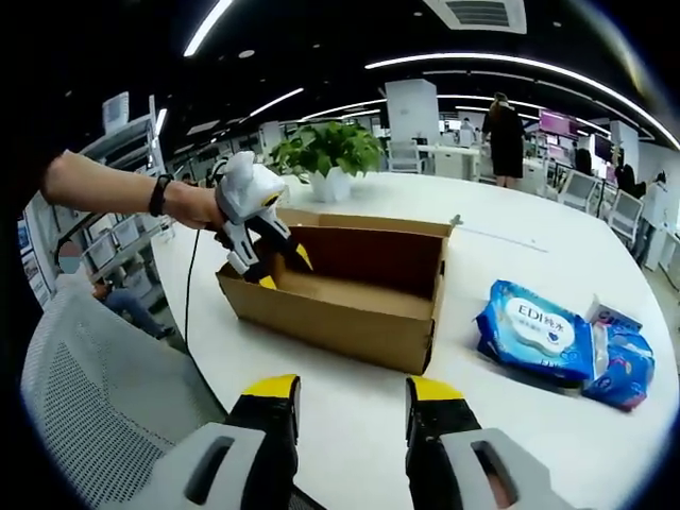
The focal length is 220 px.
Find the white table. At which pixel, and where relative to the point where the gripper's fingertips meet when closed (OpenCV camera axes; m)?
[510, 425], offset (0.146, 0.096, 0.012)

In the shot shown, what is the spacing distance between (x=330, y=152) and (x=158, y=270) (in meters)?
0.70

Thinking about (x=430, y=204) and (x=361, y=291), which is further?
(x=430, y=204)

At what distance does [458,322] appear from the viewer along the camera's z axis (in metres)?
0.27

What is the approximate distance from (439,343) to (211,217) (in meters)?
0.33

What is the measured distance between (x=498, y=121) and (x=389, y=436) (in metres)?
2.96

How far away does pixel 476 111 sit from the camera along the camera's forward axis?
160.85 inches

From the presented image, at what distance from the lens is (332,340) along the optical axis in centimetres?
24.4

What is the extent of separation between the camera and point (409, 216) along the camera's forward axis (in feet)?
1.94

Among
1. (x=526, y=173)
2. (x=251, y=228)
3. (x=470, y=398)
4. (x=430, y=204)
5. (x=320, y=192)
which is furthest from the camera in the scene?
(x=526, y=173)

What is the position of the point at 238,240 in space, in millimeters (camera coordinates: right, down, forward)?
(-141, -40, 258)

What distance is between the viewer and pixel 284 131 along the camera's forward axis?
5179 millimetres

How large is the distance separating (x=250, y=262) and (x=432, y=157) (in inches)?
134.95

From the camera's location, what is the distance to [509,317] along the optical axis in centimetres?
21.7

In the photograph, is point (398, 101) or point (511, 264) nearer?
point (511, 264)

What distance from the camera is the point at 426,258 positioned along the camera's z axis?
30.2 centimetres

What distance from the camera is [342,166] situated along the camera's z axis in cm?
64.7

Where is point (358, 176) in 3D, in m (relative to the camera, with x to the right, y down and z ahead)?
(0.046, -0.529, 1.171)
